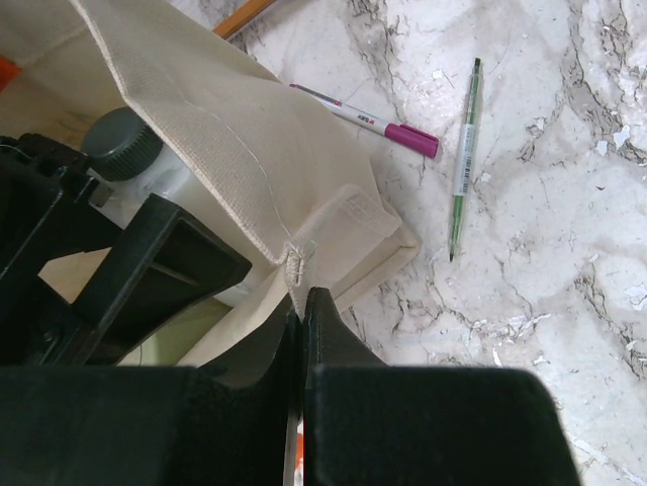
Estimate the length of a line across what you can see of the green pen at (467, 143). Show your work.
True span ≈ 13.9 cm
Opposite edges: (451, 260), (479, 59)
Apparent span = √((479 - 451)² + (260 - 59)²) = 203 px
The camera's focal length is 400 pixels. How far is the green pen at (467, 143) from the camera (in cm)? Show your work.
Distance = focal length · true span / apparent span = 400 · 13.9 / 203 = 27.4 cm
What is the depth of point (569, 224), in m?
0.247
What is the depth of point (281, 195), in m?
0.148
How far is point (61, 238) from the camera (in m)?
0.143
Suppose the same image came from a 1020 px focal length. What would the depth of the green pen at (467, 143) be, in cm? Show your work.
Distance = focal length · true span / apparent span = 1020 · 13.9 / 203 = 69.8 cm
